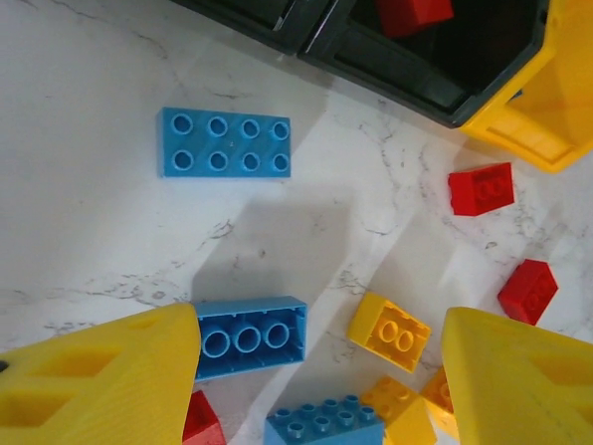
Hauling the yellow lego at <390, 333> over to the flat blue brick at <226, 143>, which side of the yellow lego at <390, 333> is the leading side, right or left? Left.
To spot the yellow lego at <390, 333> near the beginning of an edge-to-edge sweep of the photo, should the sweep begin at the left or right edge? Right.
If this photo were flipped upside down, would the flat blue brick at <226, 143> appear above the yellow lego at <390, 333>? No.
